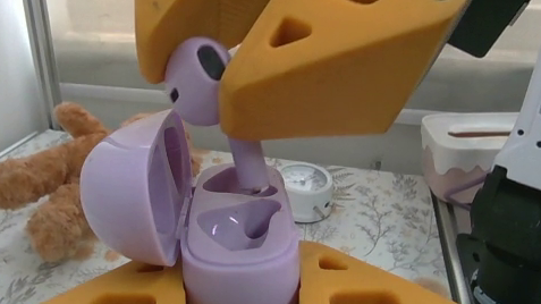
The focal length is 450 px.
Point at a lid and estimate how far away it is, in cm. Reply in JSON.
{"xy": [137, 172], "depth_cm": 7.0}
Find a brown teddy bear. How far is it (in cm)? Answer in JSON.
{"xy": [16, 182], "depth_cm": 52.4}
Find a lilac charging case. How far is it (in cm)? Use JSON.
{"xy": [235, 237], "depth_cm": 7.4}
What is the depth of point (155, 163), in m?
0.08
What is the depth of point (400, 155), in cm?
81.7
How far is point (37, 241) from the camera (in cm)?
49.6
